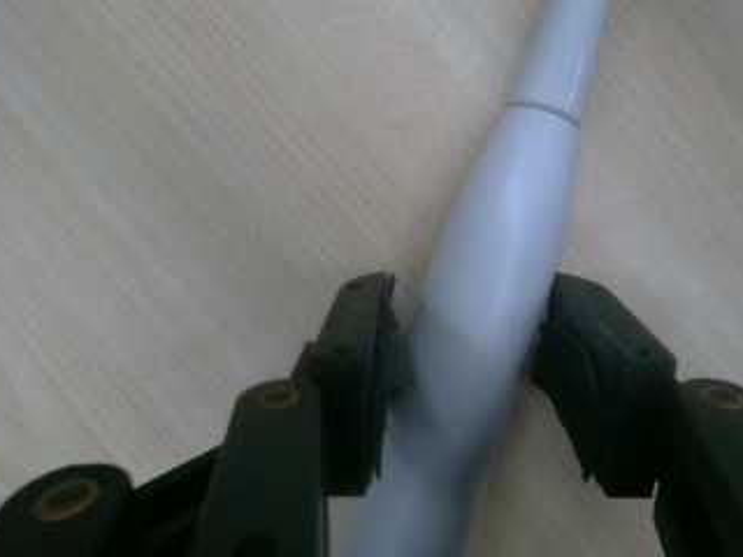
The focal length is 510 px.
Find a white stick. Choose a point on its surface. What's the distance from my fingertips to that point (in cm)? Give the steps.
Where the fingertips would meet: at (461, 307), depth ≈ 11.2 cm
White stick: at (493, 268), depth ≈ 8.6 cm
Ahead = object depth - fingertip depth = 8.6 - 11.2 = -2.6 cm
Right of the fingertips ≈ 0.3 cm
Down from the fingertips ≈ -0.8 cm
Straight-line distance = sqrt(ahead^2 + right^2 + down^2) = sqrt((-2.6)^2 + 0.3^2 + (-0.8)^2) = 2.7 cm
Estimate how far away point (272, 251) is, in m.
0.117
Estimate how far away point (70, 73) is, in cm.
11.5
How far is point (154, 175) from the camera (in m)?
0.116
